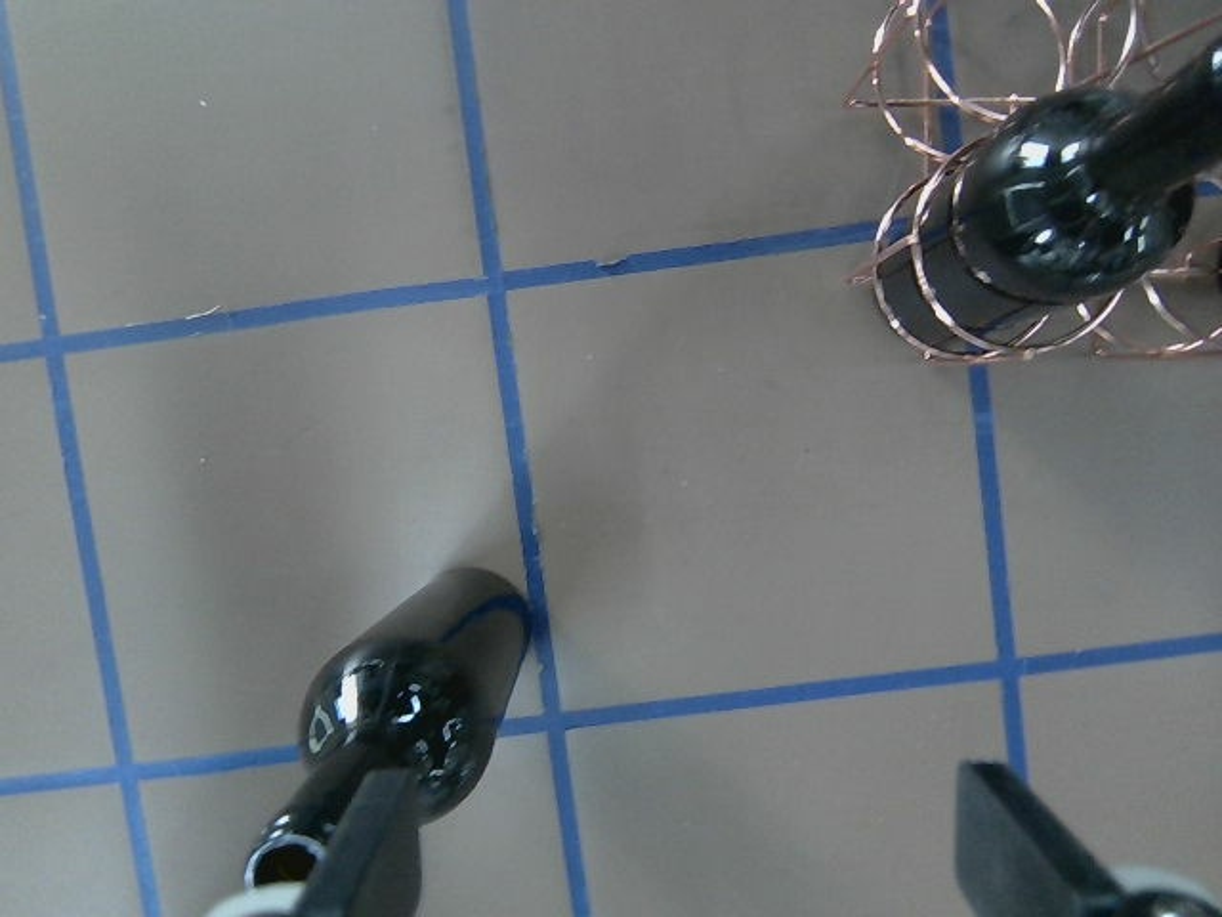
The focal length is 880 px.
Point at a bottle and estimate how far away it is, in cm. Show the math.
Location: (1072, 201)
Opposite edges: (1024, 108), (1109, 294)
Apparent size = √((1109 − 1024)² + (294 − 108)²) = 205 px
Physical size ≈ 6.9 cm
Depth = focal length × physical size ÷ apparent size = 880 × 6.9 ÷ 205 = 29.6 cm
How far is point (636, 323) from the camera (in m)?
0.463
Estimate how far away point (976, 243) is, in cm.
31.0
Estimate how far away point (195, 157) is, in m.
0.462
